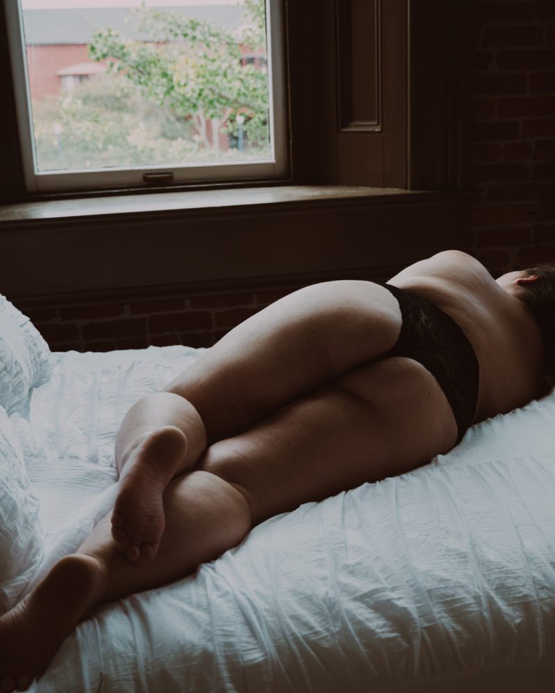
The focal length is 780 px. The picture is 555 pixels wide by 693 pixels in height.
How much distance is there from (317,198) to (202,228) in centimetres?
42

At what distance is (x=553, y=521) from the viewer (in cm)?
115

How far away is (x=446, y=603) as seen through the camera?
1.02m

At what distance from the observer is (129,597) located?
103 centimetres

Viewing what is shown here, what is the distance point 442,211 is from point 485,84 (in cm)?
48

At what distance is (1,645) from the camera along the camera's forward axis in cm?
93

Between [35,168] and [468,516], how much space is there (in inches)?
91.8

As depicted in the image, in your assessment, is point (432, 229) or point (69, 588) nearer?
point (69, 588)

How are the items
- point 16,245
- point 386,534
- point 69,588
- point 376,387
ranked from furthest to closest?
1. point 16,245
2. point 376,387
3. point 386,534
4. point 69,588

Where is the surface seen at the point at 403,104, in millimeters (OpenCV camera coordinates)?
(449, -862, 2793)

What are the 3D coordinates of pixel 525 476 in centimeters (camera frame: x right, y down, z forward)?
(40, 21, 128)

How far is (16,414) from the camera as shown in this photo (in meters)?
1.63

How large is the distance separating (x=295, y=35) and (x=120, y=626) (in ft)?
8.24

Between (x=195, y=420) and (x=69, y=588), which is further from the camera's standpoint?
(x=195, y=420)

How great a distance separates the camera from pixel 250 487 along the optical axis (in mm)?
1218

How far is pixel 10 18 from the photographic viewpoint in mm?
2775

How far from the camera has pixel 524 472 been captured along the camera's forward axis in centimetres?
129

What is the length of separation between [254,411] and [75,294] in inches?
60.0

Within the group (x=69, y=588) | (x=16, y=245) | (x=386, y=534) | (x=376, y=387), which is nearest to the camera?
(x=69, y=588)

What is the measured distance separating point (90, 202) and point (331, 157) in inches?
37.4

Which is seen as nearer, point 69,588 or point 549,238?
point 69,588

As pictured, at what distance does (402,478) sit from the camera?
129cm

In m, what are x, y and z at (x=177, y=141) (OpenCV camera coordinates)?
(-0.39, -0.79, 3.03)
